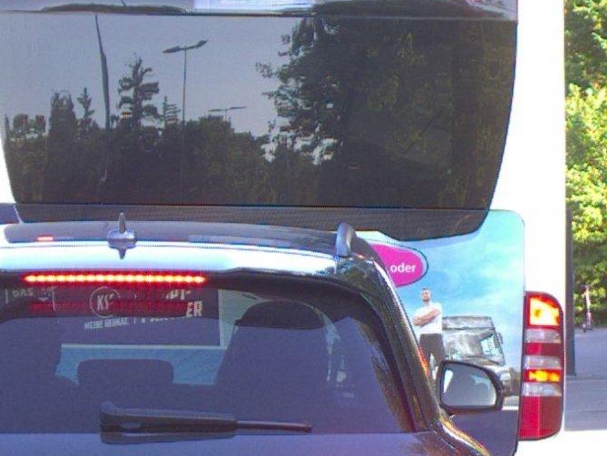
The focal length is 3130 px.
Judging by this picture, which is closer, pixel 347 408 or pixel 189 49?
pixel 347 408

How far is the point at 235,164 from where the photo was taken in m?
12.3

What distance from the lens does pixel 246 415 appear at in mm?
6556

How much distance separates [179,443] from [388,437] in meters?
0.46

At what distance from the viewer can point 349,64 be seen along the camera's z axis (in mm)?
12355

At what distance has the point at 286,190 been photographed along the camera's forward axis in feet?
40.5

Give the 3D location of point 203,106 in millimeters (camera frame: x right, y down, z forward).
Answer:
(-396, -475, 12344)

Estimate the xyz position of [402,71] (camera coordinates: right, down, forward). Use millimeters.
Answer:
(389, -613, 12370)

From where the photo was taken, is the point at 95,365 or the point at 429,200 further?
the point at 429,200

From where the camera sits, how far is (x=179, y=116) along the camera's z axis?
12.3 meters

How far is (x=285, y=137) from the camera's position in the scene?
1233 centimetres

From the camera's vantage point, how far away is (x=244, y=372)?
6690mm

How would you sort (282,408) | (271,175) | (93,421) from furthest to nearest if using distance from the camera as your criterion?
(271,175)
(282,408)
(93,421)

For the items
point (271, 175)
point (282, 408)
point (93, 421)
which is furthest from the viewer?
point (271, 175)

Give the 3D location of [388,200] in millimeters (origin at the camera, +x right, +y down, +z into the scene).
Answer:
(334, -106, 12338)

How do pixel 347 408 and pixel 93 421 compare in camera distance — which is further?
pixel 347 408

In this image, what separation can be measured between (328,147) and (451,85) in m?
0.54

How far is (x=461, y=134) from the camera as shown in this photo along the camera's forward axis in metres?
12.4

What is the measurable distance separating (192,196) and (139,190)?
21 centimetres

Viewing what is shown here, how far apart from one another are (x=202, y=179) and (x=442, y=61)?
3.46 ft

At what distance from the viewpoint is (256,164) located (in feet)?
40.5

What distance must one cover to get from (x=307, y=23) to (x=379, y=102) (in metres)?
0.42

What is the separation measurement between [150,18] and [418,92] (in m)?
1.10
